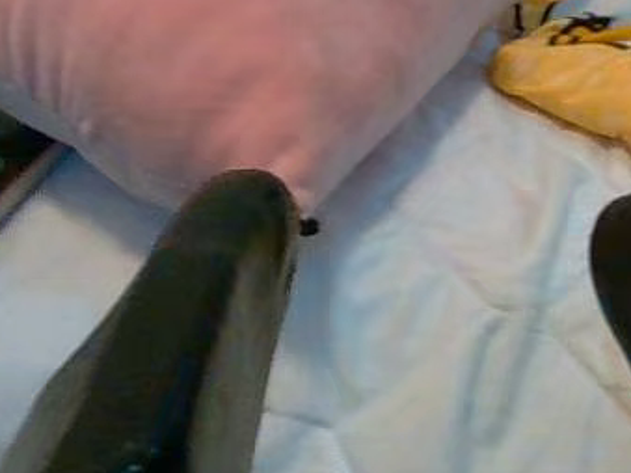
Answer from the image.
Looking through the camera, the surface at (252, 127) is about twenty-nine centimetres away.
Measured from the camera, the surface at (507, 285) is thirty-five centimetres away.
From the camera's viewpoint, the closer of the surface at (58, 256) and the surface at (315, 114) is the surface at (315, 114).
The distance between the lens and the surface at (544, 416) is thirty-two centimetres.
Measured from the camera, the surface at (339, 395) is thirty-two centimetres away.
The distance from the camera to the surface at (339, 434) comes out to thirty-two centimetres.
